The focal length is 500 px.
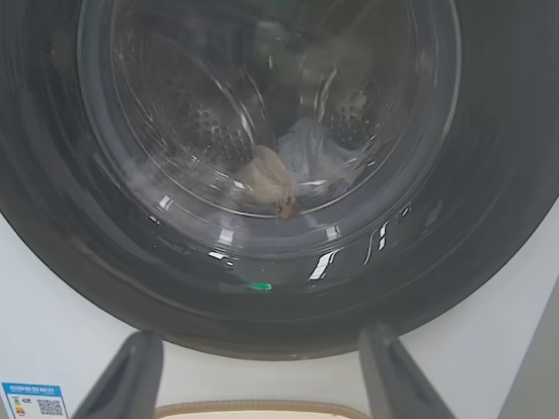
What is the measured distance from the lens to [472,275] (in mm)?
410

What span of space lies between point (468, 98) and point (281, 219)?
0.668 feet

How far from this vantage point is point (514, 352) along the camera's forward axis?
503mm

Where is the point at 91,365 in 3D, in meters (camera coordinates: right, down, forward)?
(-0.197, 0.165, 0.503)

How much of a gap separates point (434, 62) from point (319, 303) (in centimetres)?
22.0

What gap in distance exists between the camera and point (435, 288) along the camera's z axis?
41.6 centimetres

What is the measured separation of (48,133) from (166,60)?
0.114 metres

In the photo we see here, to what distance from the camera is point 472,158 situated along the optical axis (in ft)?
1.270

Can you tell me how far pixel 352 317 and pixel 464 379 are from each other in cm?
18.3

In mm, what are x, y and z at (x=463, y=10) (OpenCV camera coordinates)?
(129, -139, 355)

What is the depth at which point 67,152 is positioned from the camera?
0.401 metres

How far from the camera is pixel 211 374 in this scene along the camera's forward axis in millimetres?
510

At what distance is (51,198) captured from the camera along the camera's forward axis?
402mm

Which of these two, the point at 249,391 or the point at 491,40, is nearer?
the point at 491,40

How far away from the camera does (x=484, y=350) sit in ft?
1.644

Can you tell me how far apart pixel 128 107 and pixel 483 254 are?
0.324 m

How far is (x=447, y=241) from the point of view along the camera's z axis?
1.346ft

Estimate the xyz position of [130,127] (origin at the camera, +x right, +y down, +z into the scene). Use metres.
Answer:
(-0.129, -0.071, 0.435)

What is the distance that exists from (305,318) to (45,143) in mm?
260
